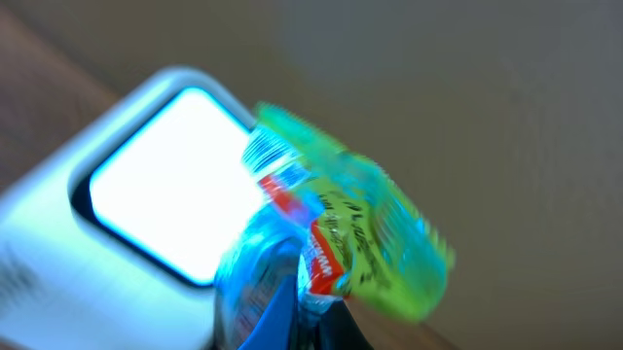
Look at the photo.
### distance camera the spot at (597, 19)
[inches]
6.4 in

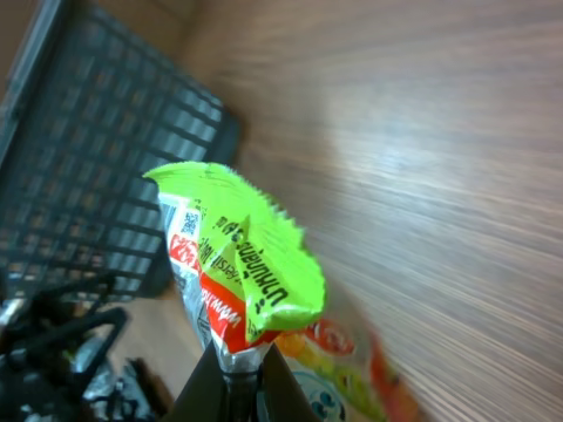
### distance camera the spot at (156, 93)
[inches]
17.7 in

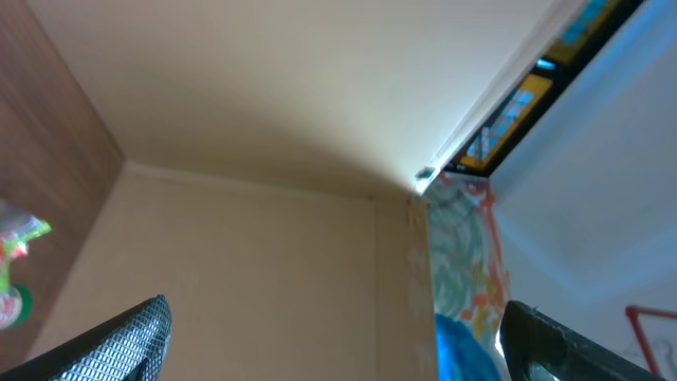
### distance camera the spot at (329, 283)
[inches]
31.0 in

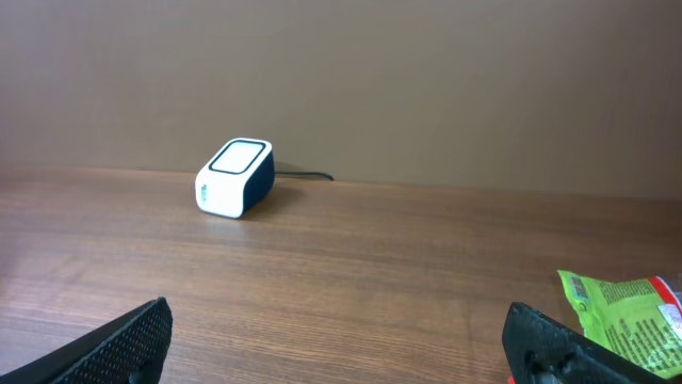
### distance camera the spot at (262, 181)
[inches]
21.8 in

